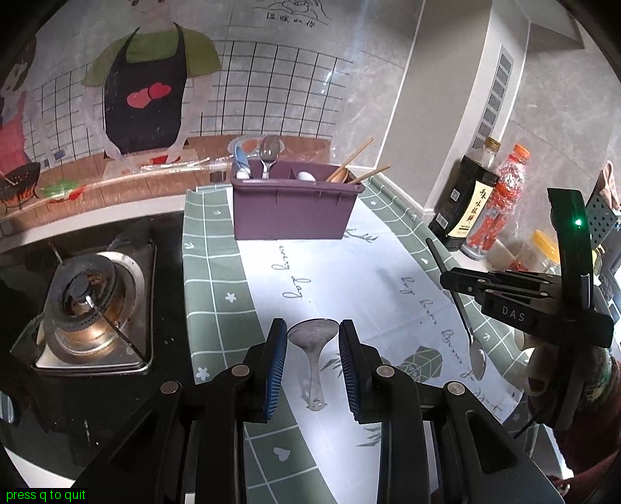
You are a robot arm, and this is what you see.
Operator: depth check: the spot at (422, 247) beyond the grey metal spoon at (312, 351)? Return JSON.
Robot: {"value": true}
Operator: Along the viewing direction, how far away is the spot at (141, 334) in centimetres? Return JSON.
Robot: {"value_cm": 20.3}
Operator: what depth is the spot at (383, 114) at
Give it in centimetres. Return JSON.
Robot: {"value_cm": 47.8}
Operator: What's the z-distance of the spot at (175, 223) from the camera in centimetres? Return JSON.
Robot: {"value_cm": 34.9}
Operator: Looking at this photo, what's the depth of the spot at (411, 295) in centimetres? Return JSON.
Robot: {"value_cm": 34.6}
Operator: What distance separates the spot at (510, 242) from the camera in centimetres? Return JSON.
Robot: {"value_cm": 42.8}
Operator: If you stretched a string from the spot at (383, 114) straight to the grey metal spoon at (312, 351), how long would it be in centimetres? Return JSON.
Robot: {"value_cm": 56.2}
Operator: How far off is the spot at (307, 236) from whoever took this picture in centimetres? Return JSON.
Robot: {"value_cm": 38.5}
